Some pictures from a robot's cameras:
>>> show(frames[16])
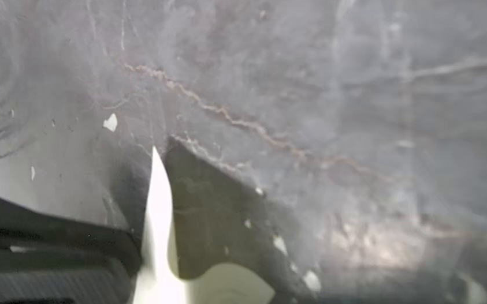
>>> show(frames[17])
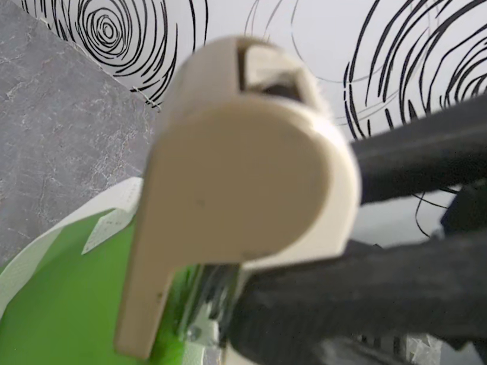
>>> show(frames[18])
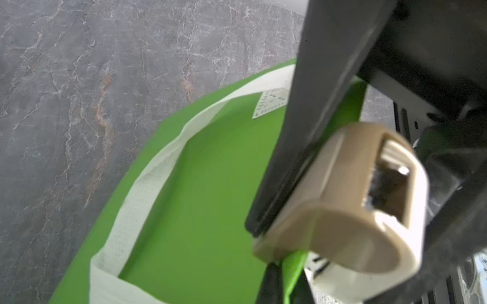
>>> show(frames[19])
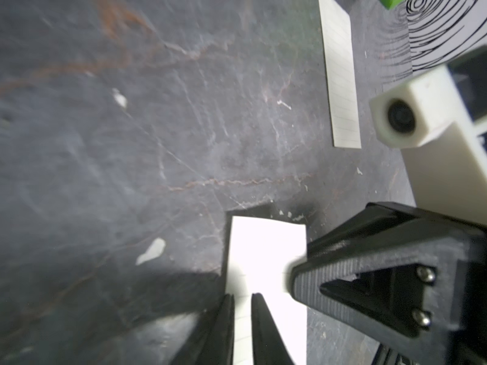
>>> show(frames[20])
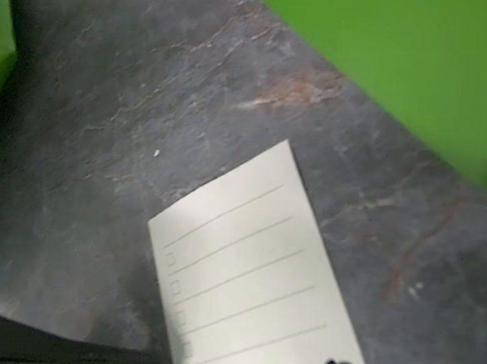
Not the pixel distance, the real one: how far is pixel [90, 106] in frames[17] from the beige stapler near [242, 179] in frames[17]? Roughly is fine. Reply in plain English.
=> Around 0.51 m.
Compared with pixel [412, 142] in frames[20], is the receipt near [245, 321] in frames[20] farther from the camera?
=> Yes.
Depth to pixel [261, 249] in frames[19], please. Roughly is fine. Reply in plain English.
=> Estimated at 0.11 m.
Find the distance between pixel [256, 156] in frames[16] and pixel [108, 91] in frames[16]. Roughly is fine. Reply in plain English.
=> Around 0.07 m, point to point.
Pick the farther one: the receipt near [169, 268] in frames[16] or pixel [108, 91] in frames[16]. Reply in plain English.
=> Pixel [108, 91] in frames[16] is further away.
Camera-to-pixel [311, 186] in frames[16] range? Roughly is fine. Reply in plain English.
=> Pixel [311, 186] in frames[16] sits about 0.08 m away.
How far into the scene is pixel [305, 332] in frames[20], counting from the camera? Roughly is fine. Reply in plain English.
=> Somewhere near 0.14 m.
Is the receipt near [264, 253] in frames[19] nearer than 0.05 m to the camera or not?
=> No.
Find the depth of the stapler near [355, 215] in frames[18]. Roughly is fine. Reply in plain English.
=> I'd estimate 0.06 m.
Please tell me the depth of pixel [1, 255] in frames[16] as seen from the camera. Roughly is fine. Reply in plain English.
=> 0.10 m.
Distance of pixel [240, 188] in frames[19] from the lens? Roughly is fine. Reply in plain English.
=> Looks like 0.11 m.
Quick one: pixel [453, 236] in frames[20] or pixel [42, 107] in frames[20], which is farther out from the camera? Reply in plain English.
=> Pixel [42, 107] in frames[20] lies farther out.
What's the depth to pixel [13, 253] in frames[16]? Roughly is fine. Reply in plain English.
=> 0.11 m, roughly.
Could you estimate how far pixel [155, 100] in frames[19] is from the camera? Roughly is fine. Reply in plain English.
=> 0.08 m from the camera.
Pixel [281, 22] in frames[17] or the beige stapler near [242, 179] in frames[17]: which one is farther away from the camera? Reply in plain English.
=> Pixel [281, 22] in frames[17] is further away.
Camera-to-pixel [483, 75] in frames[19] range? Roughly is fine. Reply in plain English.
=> Around 0.10 m.
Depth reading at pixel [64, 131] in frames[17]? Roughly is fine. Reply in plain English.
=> Around 0.46 m.
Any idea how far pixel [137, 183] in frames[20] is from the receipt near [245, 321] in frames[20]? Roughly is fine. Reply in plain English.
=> ~0.07 m
